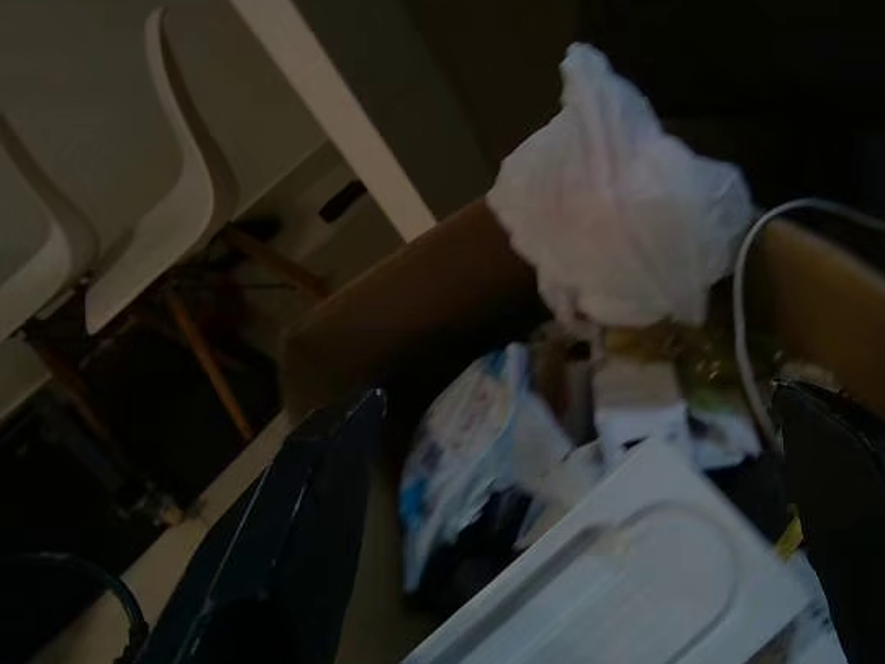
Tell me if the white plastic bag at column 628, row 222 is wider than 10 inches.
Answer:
no
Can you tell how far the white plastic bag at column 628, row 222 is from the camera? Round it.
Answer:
12 inches
